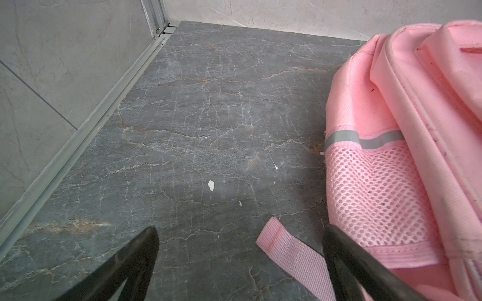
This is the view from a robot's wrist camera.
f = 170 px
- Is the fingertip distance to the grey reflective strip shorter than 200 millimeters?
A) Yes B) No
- A
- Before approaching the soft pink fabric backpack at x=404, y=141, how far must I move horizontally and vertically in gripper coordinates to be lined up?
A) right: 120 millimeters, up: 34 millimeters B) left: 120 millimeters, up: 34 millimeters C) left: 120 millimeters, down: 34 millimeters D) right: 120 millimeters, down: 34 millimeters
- A
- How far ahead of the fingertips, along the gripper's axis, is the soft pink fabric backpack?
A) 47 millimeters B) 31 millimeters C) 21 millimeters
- A
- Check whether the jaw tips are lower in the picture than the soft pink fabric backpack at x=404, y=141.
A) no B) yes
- B
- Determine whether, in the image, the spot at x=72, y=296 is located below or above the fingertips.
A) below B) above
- A
